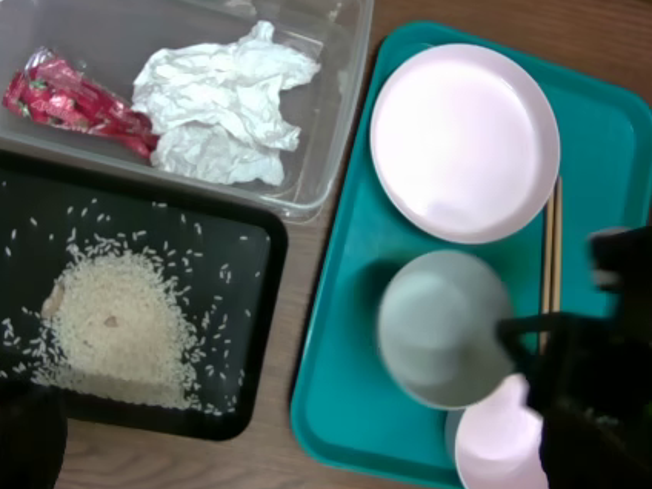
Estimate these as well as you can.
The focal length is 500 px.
Q: Can you tell how far the surface at (552, 388) is from the camera? [mm] No need to be exact.
A: 314 millimetres
Q: Depth-wise, the surface at (625, 172) or the surface at (485, 331): which comes first?
A: the surface at (485, 331)
Q: ok so the surface at (605, 254) and the surface at (154, 54), which one is further away from the camera in this shot
A: the surface at (154, 54)
Q: Find the distance between the surface at (148, 299) and the camera. [mm] No need to be exact.
A: 417 millimetres
Q: Depth to the surface at (40, 0), please. [mm] No need to be exact.
A: 412 millimetres
Q: Distance, the surface at (485, 331) to the surface at (552, 388)? [mm] No need to be exact.
A: 113 millimetres
